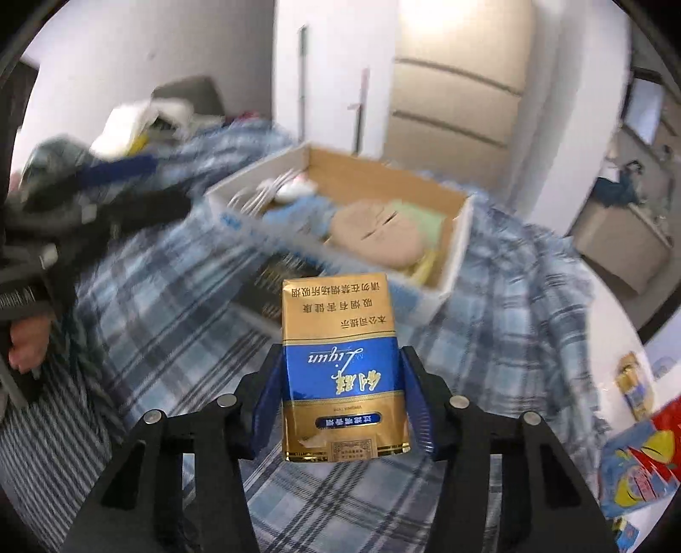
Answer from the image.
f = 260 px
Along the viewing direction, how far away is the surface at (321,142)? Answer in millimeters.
1626 mm.

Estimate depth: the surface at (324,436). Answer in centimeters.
9.2 cm.

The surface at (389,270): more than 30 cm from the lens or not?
No.

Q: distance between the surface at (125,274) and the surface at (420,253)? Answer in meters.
0.287 m.

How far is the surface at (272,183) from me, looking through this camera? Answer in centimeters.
27.2 cm.

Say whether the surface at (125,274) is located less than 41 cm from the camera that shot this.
Yes.

